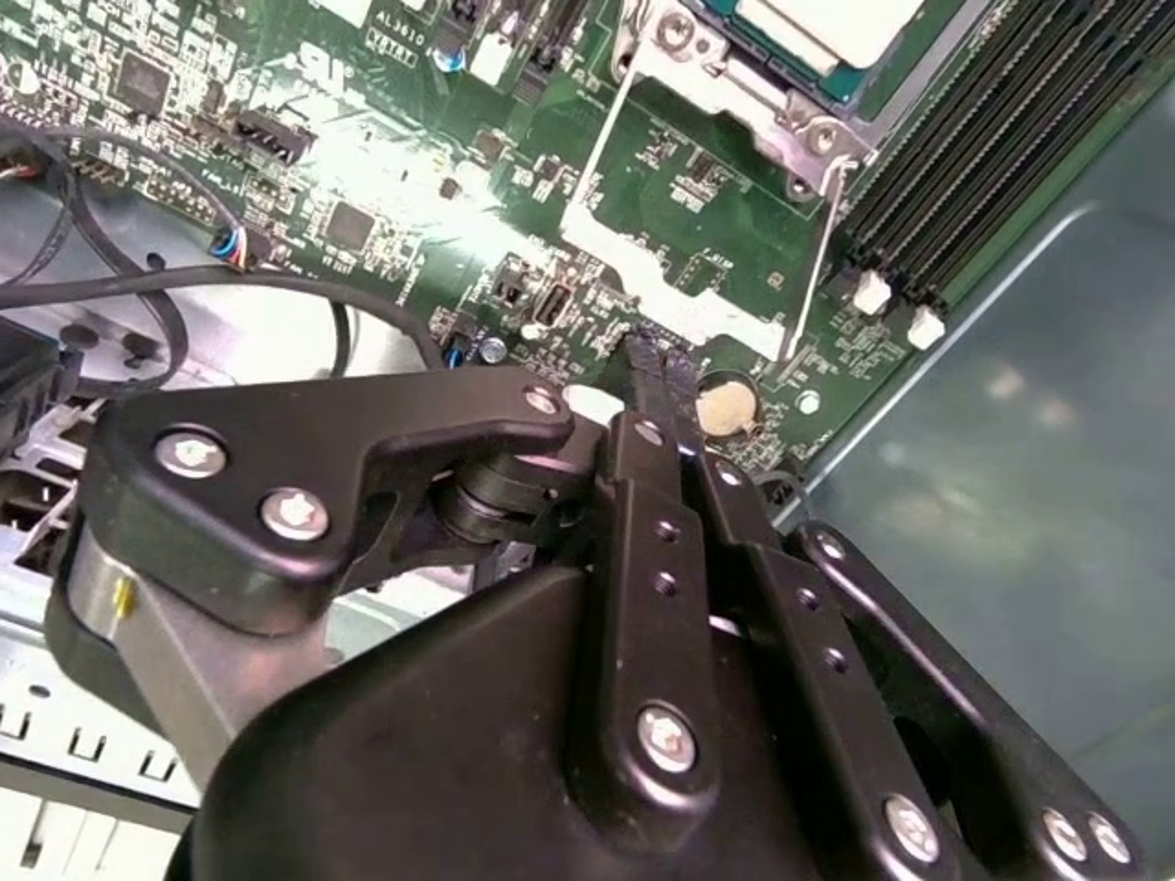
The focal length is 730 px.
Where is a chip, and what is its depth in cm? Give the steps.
Pixel: (140, 87)
Opposite edges: (134, 111), (150, 62)
Apparent size = sqrt((150 - 134)^2 + (111 - 62)^2) = 52 px
Real size ≈ 1.3 cm
Distance from the camera = focal length * real size / apparent size = 730 * 1.3 / 52 = 18.2 cm
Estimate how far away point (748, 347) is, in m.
0.223
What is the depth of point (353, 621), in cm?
17.0
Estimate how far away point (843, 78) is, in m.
0.176
